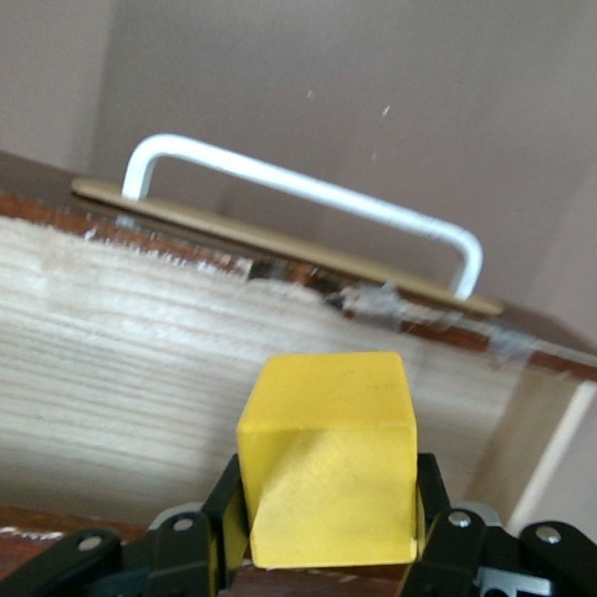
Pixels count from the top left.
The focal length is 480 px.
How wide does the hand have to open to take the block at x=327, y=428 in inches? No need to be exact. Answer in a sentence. The block at x=327, y=428 has a width of 2 inches.
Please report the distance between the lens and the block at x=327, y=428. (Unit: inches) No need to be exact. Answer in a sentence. The distance from the camera to the block at x=327, y=428 is 5 inches.
